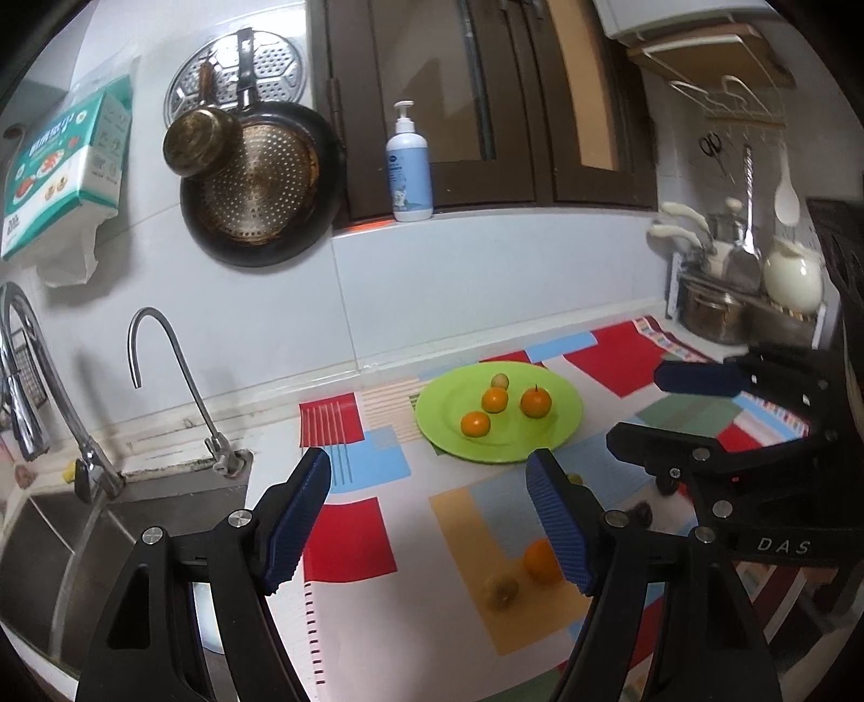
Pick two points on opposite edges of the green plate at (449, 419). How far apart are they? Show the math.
Physical span ≈ 21.7 cm
Opposite edges: (415, 418), (583, 406)
Span in pixels = √((583 − 415)² + (418 − 406)²) = 168 px
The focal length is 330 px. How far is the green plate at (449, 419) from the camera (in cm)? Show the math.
Depth = focal length × physical span / span in pixels = 330 × 21.7 / 168 = 42.6 cm
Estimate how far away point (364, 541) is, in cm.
27.8
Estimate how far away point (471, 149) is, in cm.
48.6
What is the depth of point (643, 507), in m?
0.234
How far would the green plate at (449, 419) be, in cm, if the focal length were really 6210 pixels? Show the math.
Depth = focal length × physical span / span in pixels = 6210 × 21.7 / 168 = 802.1 cm
